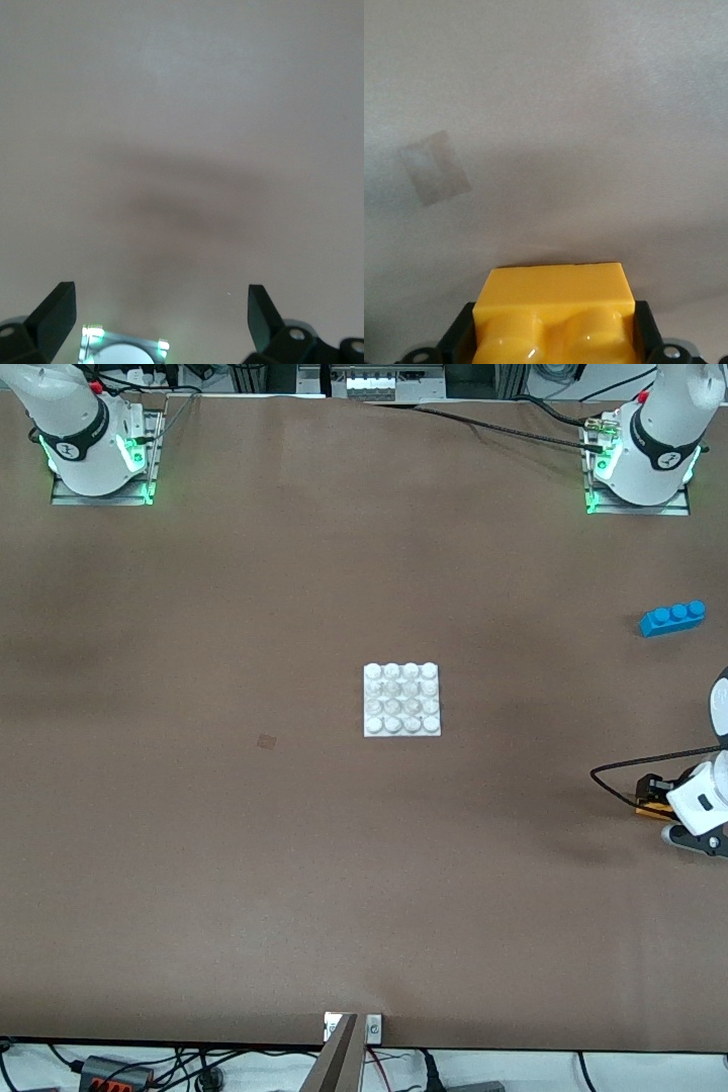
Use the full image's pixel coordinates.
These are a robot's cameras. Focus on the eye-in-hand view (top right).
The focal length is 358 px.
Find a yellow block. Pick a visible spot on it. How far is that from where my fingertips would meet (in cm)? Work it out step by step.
Where the fingertips would meet: pixel (557, 317), depth ≈ 16.4 cm
Yellow block: pixel (554, 302), depth ≈ 13.7 cm
Ahead = object depth − fingertip depth = 13.7 − 16.4 = -2.7 cm
Right of the fingertips ≈ 0.1 cm
Down from the fingertips ≈ -1.6 cm
Straight-line distance = √(ahead² + right² + down²) = √((-2.7)² + 0.1² + (-1.6)²) = 3.1 cm
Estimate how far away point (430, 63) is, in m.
0.16
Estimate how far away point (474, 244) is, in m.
0.17
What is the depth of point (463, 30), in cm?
15.6
